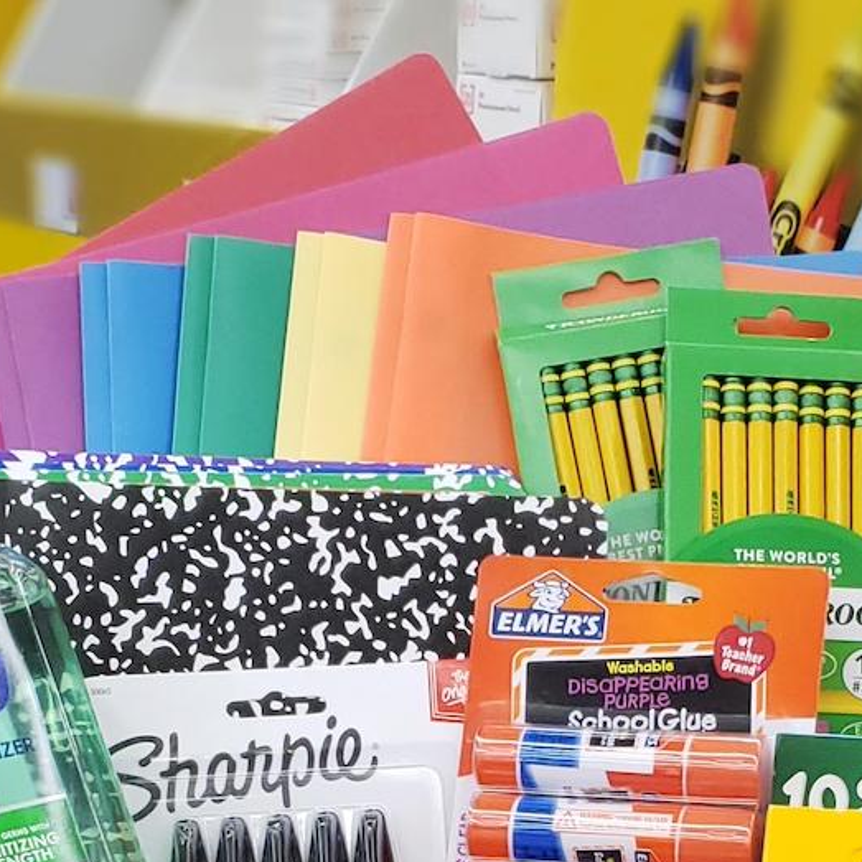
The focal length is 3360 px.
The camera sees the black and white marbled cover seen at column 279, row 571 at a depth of 41.2 inches.
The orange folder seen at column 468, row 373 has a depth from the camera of 43.1 inches.
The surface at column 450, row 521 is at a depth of 41.1 inches.
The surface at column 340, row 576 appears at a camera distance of 41.1 inches.
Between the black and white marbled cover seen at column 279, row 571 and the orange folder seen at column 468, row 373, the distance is 4.0 inches.
